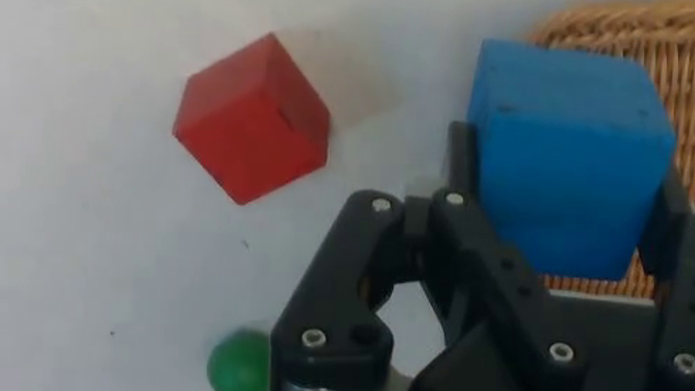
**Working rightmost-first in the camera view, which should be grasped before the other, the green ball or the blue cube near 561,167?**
the blue cube

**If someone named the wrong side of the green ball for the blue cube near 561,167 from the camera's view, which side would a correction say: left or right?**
right

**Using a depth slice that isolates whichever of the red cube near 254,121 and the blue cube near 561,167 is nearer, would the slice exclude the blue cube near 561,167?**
no

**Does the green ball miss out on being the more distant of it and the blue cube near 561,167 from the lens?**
no

